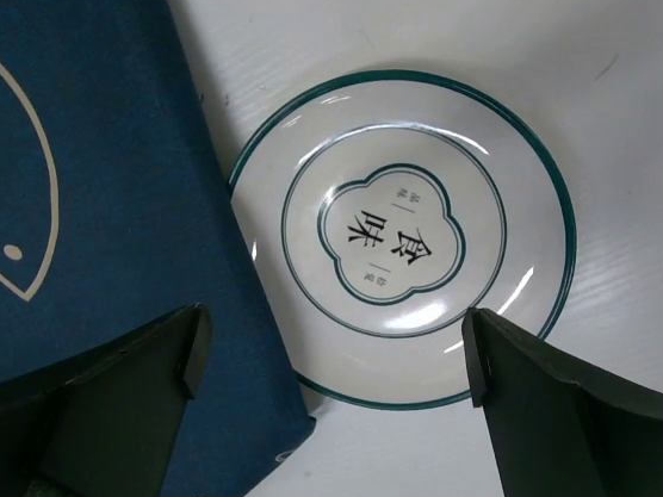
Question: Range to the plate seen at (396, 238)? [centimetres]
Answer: 24.7

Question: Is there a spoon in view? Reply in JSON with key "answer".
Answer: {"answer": "no"}

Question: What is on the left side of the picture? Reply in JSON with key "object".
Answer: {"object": "dark blue cloth with a light fish-like outline"}

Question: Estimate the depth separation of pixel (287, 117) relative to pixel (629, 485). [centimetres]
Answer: 17.7

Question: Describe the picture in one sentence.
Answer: A white plate with green rings and Chinese characters at its center lies on a white surface, partly covered by a dark blue cloth, with two dark gripper fingers at the bottom.

